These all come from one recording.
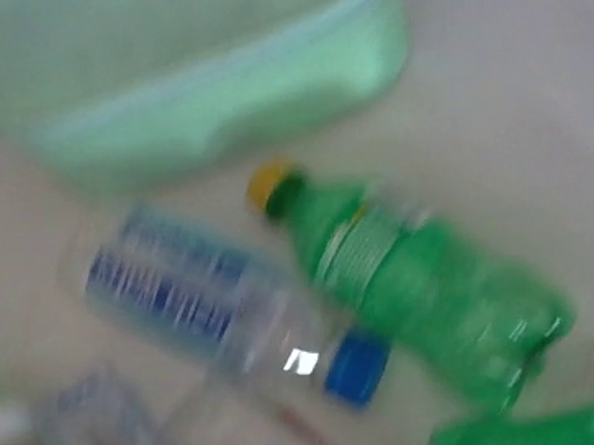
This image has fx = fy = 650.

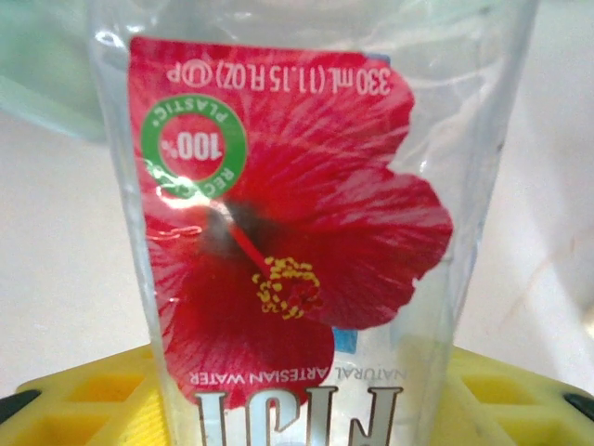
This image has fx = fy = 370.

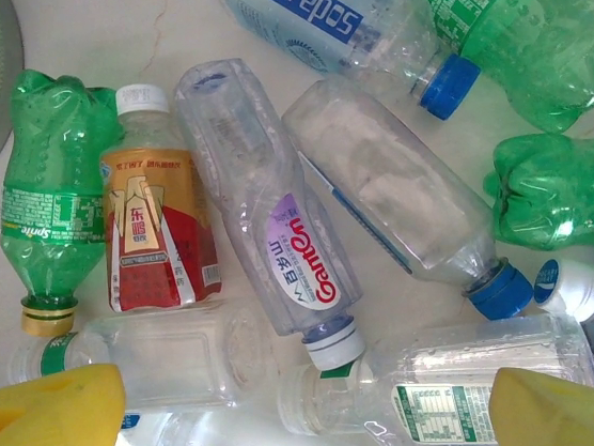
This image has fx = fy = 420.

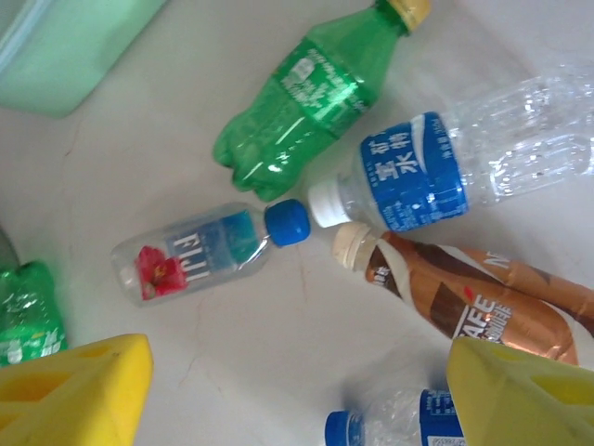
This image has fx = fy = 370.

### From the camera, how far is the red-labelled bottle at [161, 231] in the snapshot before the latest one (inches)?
9.1

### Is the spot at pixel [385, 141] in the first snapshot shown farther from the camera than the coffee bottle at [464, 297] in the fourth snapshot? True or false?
True

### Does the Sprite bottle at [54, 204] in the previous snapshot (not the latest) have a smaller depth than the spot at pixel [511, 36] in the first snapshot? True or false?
True

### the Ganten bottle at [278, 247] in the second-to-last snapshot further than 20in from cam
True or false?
False

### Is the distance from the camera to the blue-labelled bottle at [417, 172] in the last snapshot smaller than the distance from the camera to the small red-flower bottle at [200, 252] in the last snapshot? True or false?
True

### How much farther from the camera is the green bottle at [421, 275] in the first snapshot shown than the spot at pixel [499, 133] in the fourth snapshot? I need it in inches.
3.5

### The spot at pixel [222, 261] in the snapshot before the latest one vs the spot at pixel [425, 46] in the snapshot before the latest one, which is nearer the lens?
spot at pixel [425, 46] in the snapshot before the latest one

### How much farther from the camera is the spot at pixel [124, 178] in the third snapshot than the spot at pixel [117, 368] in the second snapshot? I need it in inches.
6.4

